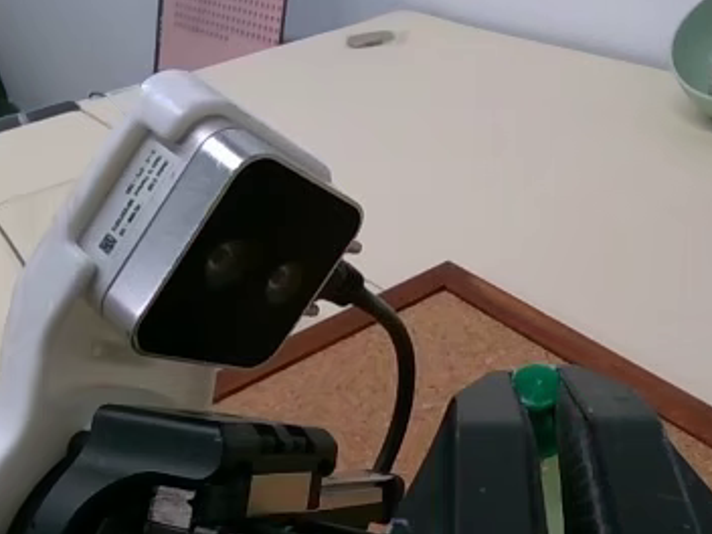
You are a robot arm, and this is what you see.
farther from camera: the dark green pushpin at <535, 381> or the point at <235, 142>? Format: JSON
Answer: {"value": "point at <235, 142>"}
Which of the point at <15, 154> and the point at <183, 286> is at the greater distance from the camera? Format: JSON
Answer: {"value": "point at <15, 154>"}
Depth of the point at <286, 385> from the viewer, in mm? Format: JSON
Answer: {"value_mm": 358}
For this image, determine the depth of the point at <94, 389>. In mm, please. Format: JSON
Answer: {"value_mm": 146}
How far is the point at <286, 385> to the dark green pushpin at <535, 381>, in mm? Format: JSON
Answer: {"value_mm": 275}
From where this photo was taken, how far away is the point at <456, 3>, in mm? Format: JSON
Answer: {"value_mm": 899}
Guess how far the point at <245, 128> is from the lens. In mm, please. Format: JSON
Answer: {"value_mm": 144}
Measure the point at <183, 286> to the point at <235, 142>, straight line. In mm, please. Format: JSON
Answer: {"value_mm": 25}
